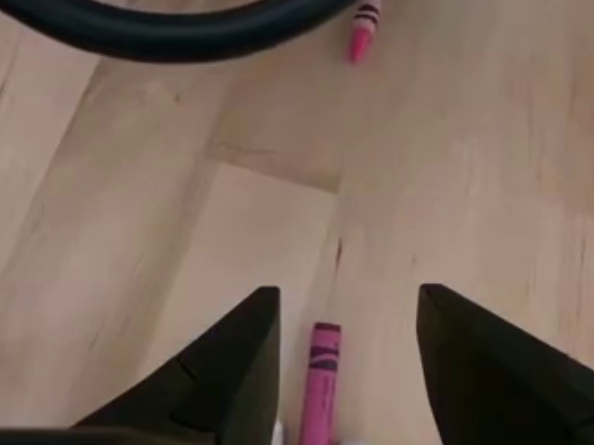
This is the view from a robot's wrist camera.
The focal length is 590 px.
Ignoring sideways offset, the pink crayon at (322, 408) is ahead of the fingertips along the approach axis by 36 mm.
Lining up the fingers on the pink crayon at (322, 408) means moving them 5 mm left and 54 mm down.
